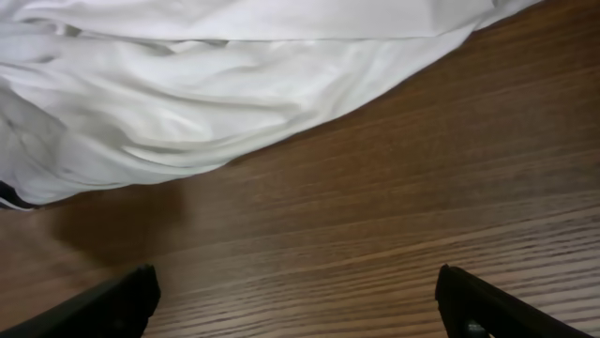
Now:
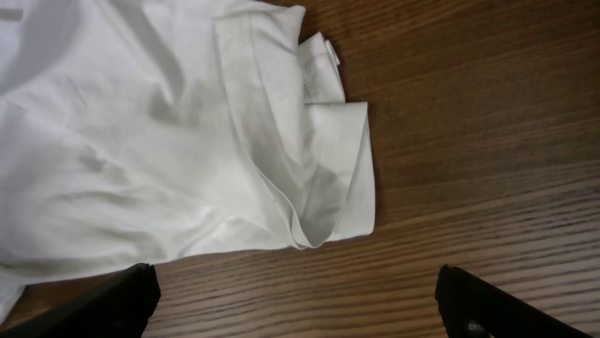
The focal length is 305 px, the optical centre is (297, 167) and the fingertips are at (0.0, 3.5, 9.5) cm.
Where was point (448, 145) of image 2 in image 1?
[449, 174]
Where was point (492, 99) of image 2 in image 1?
[490, 131]
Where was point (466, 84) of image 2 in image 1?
[465, 118]
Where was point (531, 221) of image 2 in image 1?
[531, 248]
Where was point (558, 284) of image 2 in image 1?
[561, 312]
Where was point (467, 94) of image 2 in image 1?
[466, 127]
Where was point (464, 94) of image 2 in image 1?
[463, 127]
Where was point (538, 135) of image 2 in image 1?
[534, 166]
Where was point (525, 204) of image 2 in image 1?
[525, 231]
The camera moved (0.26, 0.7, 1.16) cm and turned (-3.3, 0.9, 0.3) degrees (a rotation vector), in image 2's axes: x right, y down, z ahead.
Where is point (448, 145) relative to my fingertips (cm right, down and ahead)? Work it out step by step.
Same point in image 1: (449, 174)
Lens distortion: small
Without the rotation = (449, 174) rotated by (3.3, -0.9, -0.3) degrees = (443, 156)
Parallax in y = 156 - 145 = 11 px
Pixels from centre = 156 - 167 = -11 px
Depth = (focal length * move down - pixels from centre * move ahead) / parallax = (305 * 0.7 - (-11) * 1.16) / 11 = (213.5 - (-12.76)) / 11 = 226.26 / 11 = 20.6 cm
Right of the camera ~ 10.3 cm
Down from the camera ~ -1.6 cm
Offset = (right, down, depth) - fingertips = (10.3, -1.6, 20.6) - (0.0, 3.5, 9.5) = (10.3, -5.1, 11.1) cm
Between the fingers? no
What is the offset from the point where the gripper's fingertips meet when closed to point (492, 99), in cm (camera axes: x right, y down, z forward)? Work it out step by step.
Same point in image 1: (490, 131)
Lens distortion: small, but the shift is too small to rely on once the turn is undone
Depth ~ 18.9 cm
Right of the camera = (x - centre x) * depth / focal length = (492 - 297) * 18.9 / 305 = 12.1 cm
Down from the camera = (y - centre y) * depth / focal length = (99 - 167) * 18.9 / 305 = -4.2 cm
Offset = (right, down, depth) - fingertips = (12.1, -4.2, 18.9) - (0.0, 3.5, 9.5) = (12.1, -7.7, 9.4) cm
Between the fingers? no
